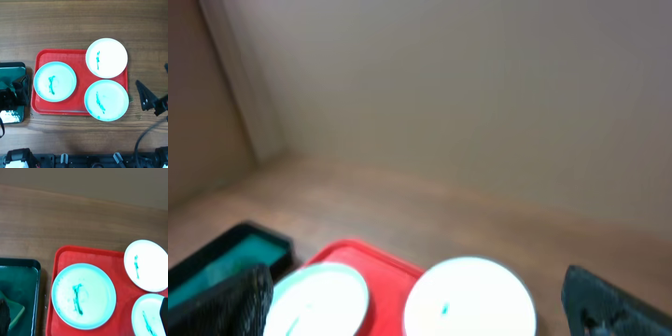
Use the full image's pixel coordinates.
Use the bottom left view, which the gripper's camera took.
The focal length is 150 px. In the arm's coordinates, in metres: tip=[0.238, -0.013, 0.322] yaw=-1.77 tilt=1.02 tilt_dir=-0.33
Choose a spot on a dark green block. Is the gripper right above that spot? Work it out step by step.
Dark green block: at (16, 307)
Going straight down, the gripper lands at: (56, 334)
Gap right in the image ~ -0.103 m
Gap up in the image ~ 0.055 m
Image right, in the arm's axes = (cos(yaw), sin(yaw)) = (cos(-1.77), sin(-1.77)) = (-0.198, -0.980)
Image up, in the arm's axes = (-sin(yaw), cos(yaw)) = (0.980, -0.198)
Move = gap right * image right + gap up * image up = -0.103 * (-0.198, -0.980) + 0.055 * (0.980, -0.198) = (0.074, 0.090) m
Goal = tip + move = (0.238, -0.013) + (0.074, 0.090) = (0.312, 0.077) m
Distance to move = sqrt(0.074**2 + 0.090**2) = 0.117 m
Lined up (within 0.02 m)? 0.117 >= 0.02, so no
